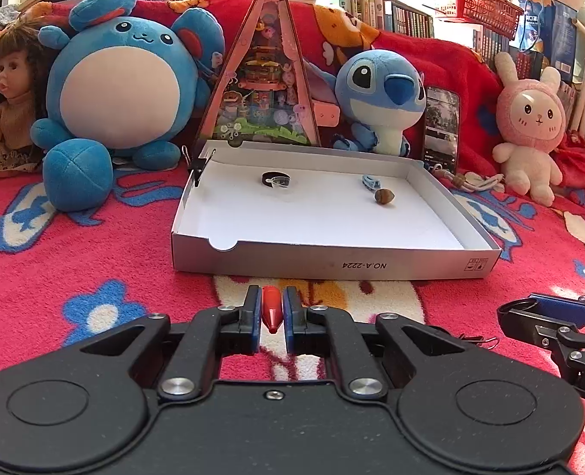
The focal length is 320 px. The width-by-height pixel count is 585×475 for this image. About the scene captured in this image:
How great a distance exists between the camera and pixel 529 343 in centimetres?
15.3

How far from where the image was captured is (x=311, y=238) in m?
0.30

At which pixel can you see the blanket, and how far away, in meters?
(62, 267), 0.206 meters

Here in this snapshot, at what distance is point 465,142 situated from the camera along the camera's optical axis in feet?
1.80

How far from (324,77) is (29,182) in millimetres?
436

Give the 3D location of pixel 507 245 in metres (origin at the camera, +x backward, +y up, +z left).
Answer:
(-0.345, -0.015, -0.276)

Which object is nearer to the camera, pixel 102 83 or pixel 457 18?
pixel 102 83

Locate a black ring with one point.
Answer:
(276, 180)

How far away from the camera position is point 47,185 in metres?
0.24

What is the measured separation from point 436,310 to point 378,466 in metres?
0.23

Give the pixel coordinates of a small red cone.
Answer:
[271, 313]

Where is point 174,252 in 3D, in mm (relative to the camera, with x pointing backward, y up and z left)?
(-221, -11, 85)

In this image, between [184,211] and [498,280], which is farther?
[498,280]

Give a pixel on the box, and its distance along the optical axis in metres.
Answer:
(336, 265), 0.244 metres

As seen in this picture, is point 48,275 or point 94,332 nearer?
point 94,332

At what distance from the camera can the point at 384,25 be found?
497 mm

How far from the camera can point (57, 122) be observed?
286 mm

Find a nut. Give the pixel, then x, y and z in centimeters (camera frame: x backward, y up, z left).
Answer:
(384, 195), at (-37.2, 4.9, -11.1)

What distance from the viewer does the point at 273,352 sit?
19.2 cm

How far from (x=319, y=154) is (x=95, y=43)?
12.69 inches

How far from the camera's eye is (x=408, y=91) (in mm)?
390

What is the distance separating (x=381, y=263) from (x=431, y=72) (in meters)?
0.45
